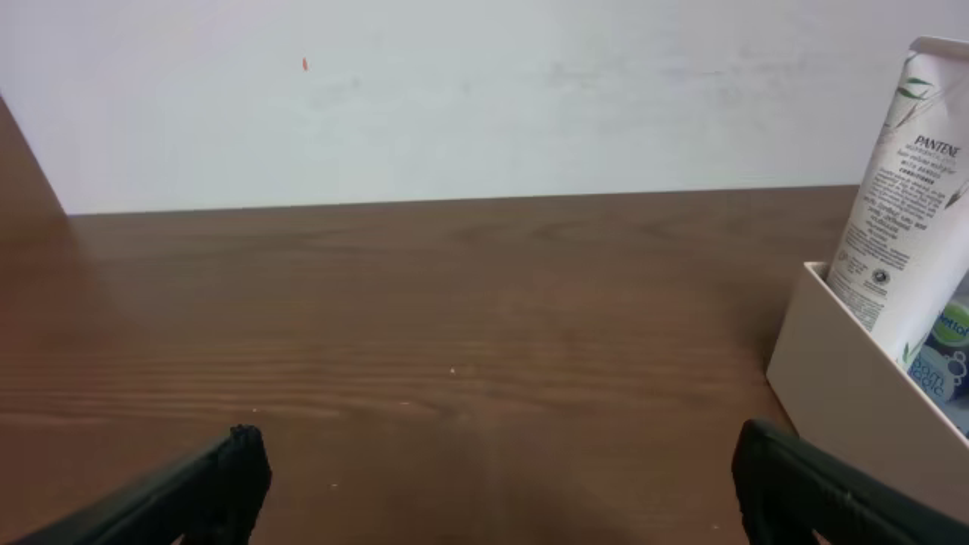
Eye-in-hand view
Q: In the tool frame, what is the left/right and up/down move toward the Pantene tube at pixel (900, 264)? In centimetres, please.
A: right: 19.4cm; down: 2.4cm
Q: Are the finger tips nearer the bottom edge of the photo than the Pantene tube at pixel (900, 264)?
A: yes
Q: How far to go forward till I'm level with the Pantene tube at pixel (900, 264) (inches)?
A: about 5.4in
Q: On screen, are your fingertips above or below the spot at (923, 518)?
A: above
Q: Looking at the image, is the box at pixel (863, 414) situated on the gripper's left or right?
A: right
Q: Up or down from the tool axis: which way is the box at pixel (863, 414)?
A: down
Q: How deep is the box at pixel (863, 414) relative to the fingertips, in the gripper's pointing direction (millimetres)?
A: about 107mm
